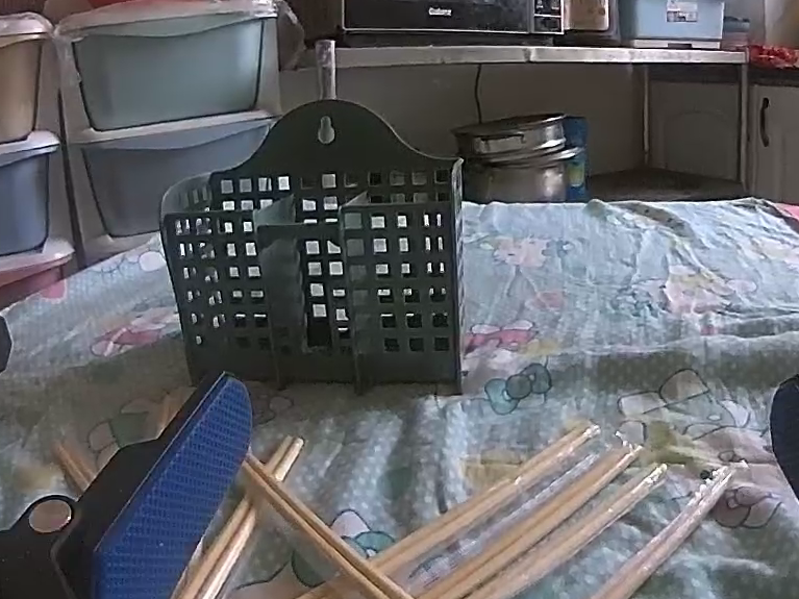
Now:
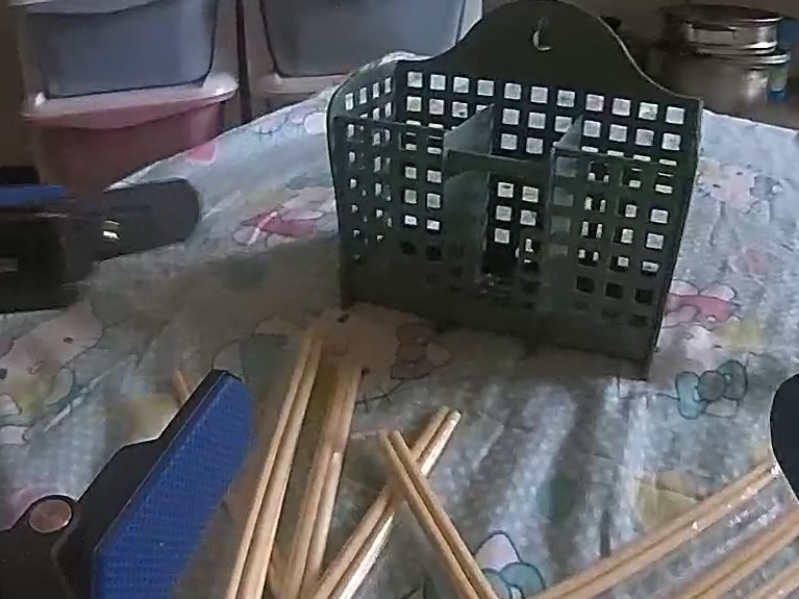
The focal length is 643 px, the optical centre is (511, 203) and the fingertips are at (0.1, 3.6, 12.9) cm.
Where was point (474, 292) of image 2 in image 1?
[302, 351]
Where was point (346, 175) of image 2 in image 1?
[180, 266]
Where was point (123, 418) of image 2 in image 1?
[17, 483]
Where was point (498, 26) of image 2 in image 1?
[288, 129]
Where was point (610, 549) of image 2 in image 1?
[448, 508]
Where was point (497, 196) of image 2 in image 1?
[306, 255]
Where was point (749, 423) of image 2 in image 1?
[558, 406]
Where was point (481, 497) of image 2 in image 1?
[329, 490]
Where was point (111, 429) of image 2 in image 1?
[8, 493]
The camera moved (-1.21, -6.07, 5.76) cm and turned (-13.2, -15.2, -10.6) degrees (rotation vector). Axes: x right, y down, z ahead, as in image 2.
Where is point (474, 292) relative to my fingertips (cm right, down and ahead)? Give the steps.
In image 1: (302, 351)
Lens distortion: small
With the camera's turn undone = (302, 351) rotated by (13.2, 15.2, 10.6) degrees = (473, 174)
Parallax in y = 174 - 292 = -118 px
Pixels from centre = 174 - 203 = -29 px
Depth = (focal length × move down - pixels from centre × move ahead) / parallax = (643 × (-6.07) - (-29) × 5.76) / (-118) = (-3903.01 - (-167.04)) / (-118) = -3735.97 / (-118) = 31.7 cm
Right of the camera = (x - centre x) × depth / focal length = (474 - 511) × 31.7 / 643 = -1.8 cm
Down from the camera = (y - centre y) × depth / focal length = (292 - 203) × 31.7 / 643 = 4.4 cm
Offset = (right, down, depth) - fingertips = (-1.8, 4.4, 31.7) - (0.1, 3.6, 12.9) = (-1.9, 0.8, 18.8) cm
Between the fingers? no
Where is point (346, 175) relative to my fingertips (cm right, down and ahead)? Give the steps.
In image 1: (180, 266)
Lens distortion: large, but it has little effect on this depth
With the camera's turn undone = (180, 266) rotated by (13.2, 15.2, 10.6) degrees = (379, 76)
Parallax in y = 76 - 175 = -99 px
Pixels from centre = 76 - 203 = -127 px
Depth = (focal length × move down - pixels from centre × move ahead) / parallax = (643 × (-6.07) - (-127) × 5.76) / (-99) = (-3903.01 - (-731.52)) / (-99) = -3171.49 / (-99) = 32.0 cm
Right of the camera ≈ -8.4 cm
Down from the camera ≈ -1.4 cm
Offset = (right, down, depth) - fingertips = (-8.4, -1.4, 32.0) - (0.1, 3.6, 12.9) = (-8.5, -5.0, 19.1) cm
Between the fingers? no
